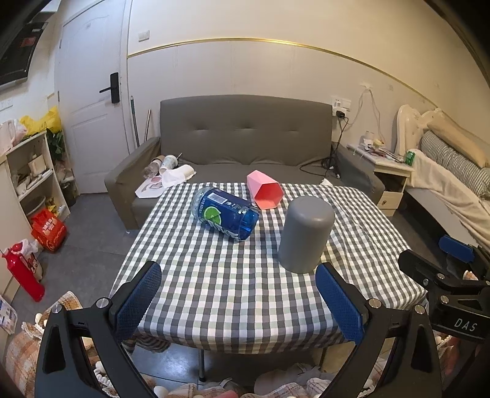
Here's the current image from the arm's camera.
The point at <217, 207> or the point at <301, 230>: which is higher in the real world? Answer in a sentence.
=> The point at <301, 230> is higher.
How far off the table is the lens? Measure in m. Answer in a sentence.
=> The camera is at 0.230 metres.
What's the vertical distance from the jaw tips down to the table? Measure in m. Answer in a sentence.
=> The drop is 0.127 metres.
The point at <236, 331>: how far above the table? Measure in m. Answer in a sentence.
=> Its height is 0.000 metres.
